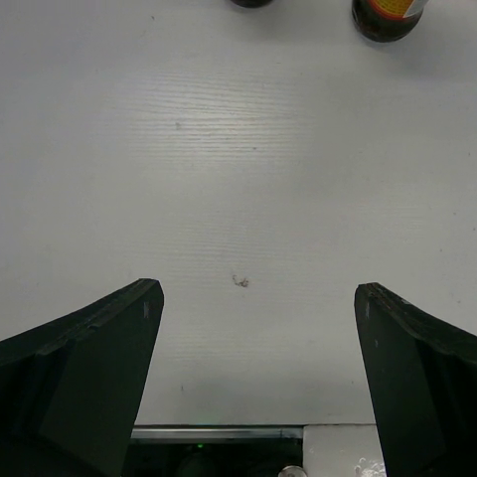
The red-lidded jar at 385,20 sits 33.6 cm from the camera.
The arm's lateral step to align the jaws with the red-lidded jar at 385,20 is 10.4 cm to the right.
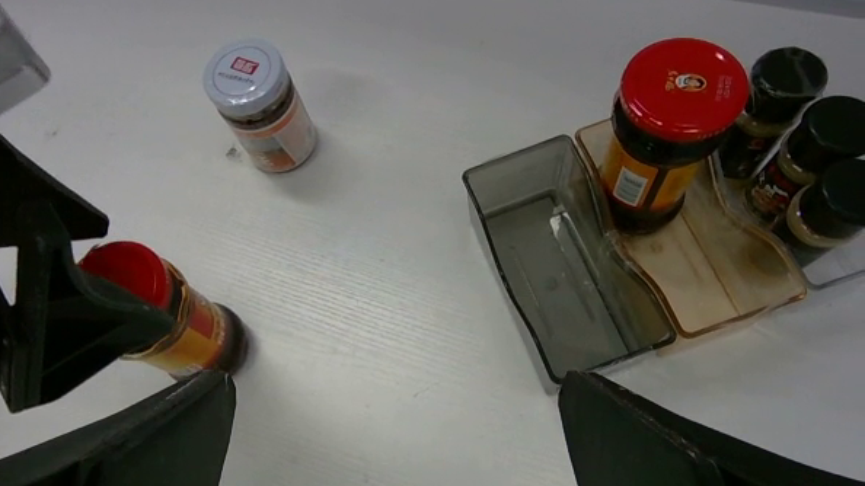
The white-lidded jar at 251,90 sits 41.0 cm from the camera.
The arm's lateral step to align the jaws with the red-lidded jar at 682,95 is 15.5 cm to the right.
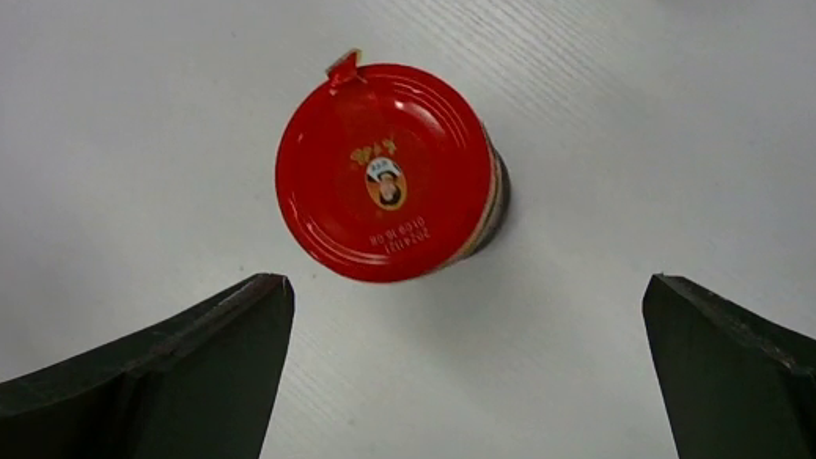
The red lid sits 18.1 cm from the camera.
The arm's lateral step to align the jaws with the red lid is 2.4 cm to the left.
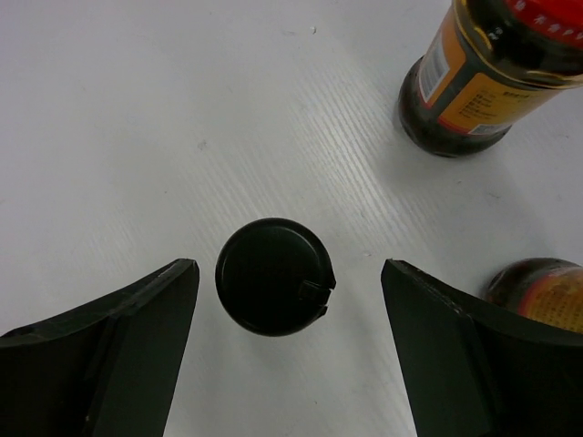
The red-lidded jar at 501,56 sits 11.8 cm from the camera.
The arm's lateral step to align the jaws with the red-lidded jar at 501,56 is 7.1 cm to the right.
